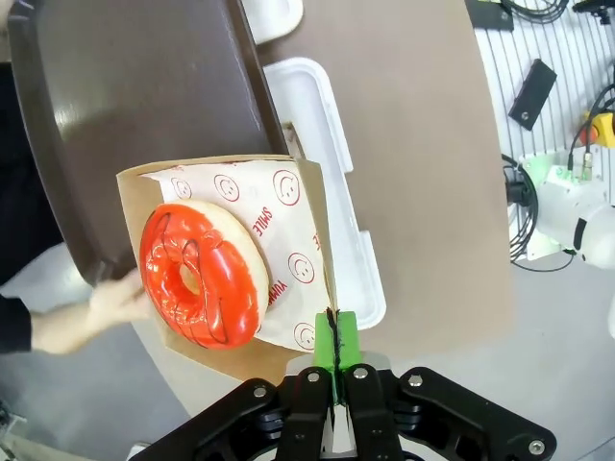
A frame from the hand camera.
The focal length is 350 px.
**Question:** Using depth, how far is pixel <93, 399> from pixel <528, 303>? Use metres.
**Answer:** 3.07 metres

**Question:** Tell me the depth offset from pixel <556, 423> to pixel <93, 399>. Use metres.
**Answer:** 0.51 metres

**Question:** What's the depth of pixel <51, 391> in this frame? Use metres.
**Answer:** 2.32 metres

